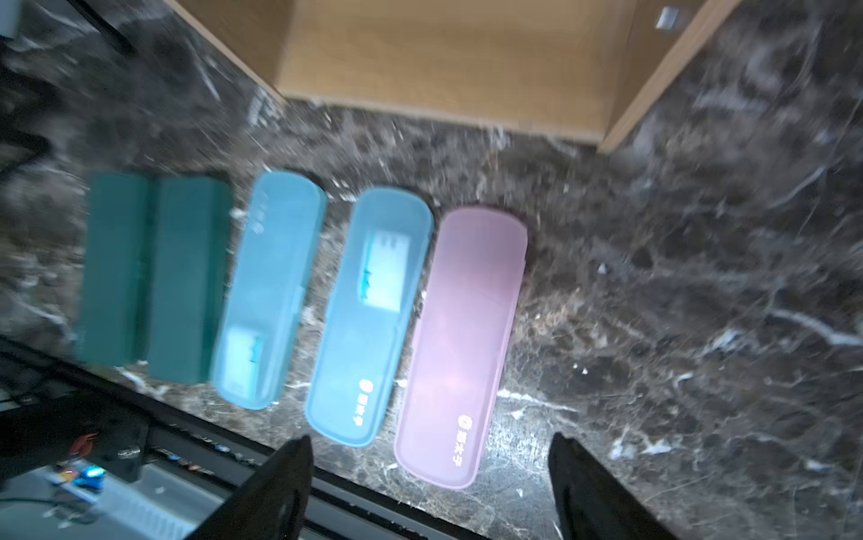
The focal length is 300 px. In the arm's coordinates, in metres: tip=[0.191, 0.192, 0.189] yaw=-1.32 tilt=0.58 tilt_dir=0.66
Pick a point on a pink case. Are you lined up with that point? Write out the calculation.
Pink case: at (460, 345)
Spot straight below the gripper: (479, 350)
Offset right in the picture ≈ -0.017 m
Offset up in the picture ≈ 0.002 m
Picture right, in the arm's axes = (cos(yaw), sin(yaw)) = (cos(-1.32), sin(-1.32)) = (0.248, -0.969)
Picture up, in the arm's axes = (-sin(yaw), cos(yaw)) = (0.969, 0.248)
Move = offset right * picture right + offset up * picture up = -0.017 * (0.248, -0.969) + 0.002 * (0.969, 0.248) = (-0.002, 0.017) m
Goal = tip + move = (0.191, 0.192) + (-0.002, 0.017) = (0.189, 0.209) m
Length of the move = sqrt((-0.002)^2 + 0.017^2) = 0.017 m
Lined up (within 0.02 m)? 0.017 < 0.02, so yes
